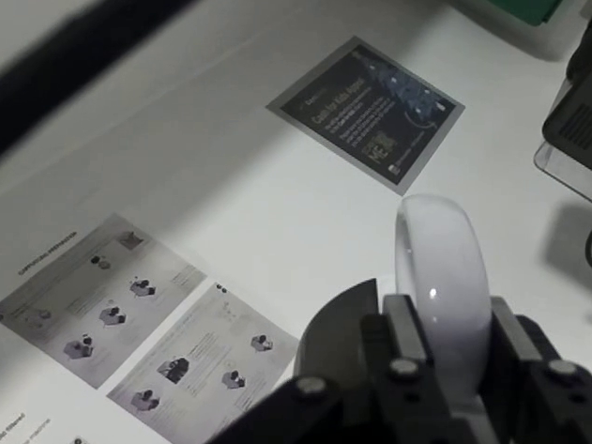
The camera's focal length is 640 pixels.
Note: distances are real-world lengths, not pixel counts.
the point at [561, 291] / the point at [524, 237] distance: 9 centimetres
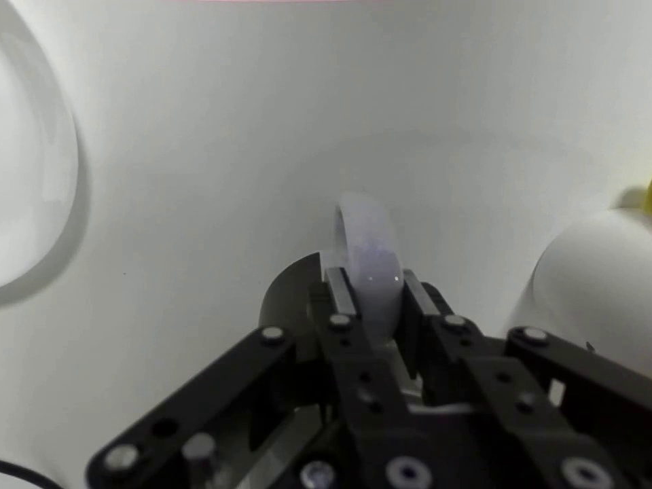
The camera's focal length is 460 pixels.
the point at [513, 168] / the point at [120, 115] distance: 20 centimetres
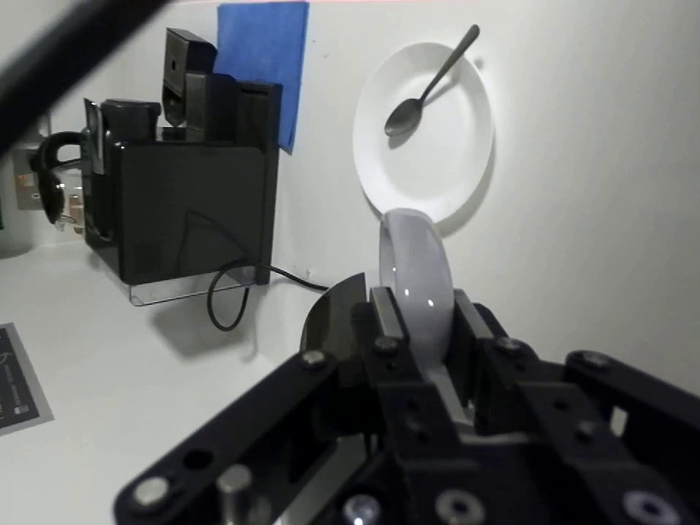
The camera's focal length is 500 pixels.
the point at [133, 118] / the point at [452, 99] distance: 38 centimetres
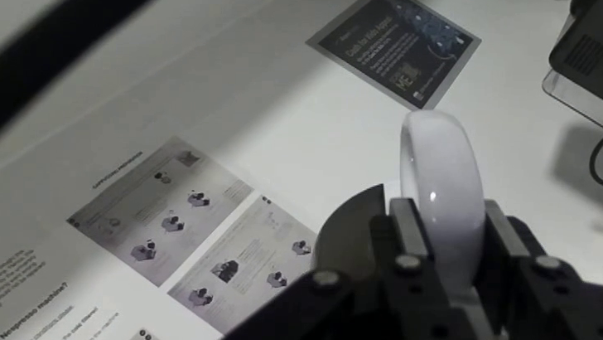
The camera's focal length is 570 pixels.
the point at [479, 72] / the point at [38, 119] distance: 71 centimetres
